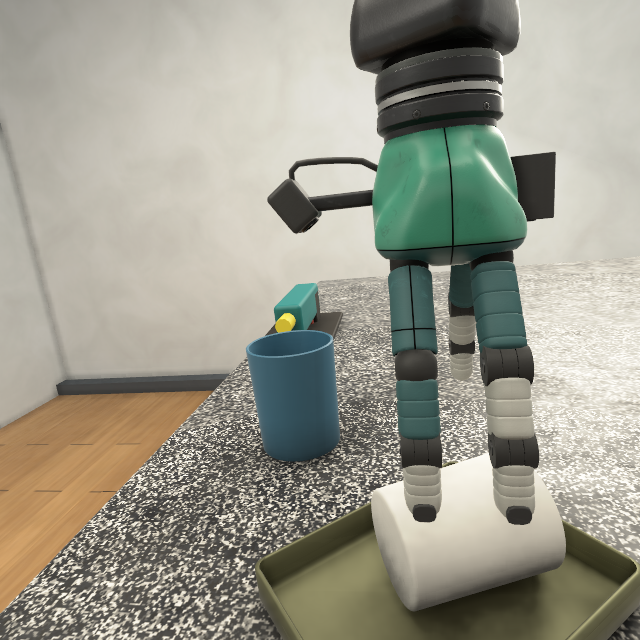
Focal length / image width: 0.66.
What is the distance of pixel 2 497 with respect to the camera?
1.782 meters

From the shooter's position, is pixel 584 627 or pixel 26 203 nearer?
pixel 584 627

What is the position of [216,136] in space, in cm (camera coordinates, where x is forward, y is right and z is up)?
(239.5, -57.6, 102.1)

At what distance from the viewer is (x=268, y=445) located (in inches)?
16.94

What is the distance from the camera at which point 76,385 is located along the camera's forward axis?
284.4cm

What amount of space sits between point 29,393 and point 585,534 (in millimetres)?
3114

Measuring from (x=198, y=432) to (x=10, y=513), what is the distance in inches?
66.66

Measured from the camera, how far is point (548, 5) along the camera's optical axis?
200.4 centimetres

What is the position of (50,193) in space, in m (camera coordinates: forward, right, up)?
(2.640, -1.652, 0.775)

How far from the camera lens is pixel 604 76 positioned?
203.9 centimetres

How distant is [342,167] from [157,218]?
3.738ft

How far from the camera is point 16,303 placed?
2610mm

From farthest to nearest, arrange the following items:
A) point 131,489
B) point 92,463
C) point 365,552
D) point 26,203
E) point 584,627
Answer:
point 26,203
point 92,463
point 131,489
point 365,552
point 584,627

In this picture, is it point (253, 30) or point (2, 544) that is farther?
point (253, 30)

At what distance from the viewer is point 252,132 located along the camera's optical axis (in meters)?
2.359

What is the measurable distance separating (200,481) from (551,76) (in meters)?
2.457

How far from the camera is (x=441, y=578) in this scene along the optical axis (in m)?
0.226

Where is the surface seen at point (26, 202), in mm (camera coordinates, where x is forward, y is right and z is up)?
(2681, -1827, 731)

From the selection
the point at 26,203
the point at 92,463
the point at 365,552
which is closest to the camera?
the point at 365,552

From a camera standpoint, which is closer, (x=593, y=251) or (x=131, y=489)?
(x=131, y=489)

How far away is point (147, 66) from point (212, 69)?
0.374 meters

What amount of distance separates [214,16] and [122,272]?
5.003 feet

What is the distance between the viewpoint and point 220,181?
2455mm
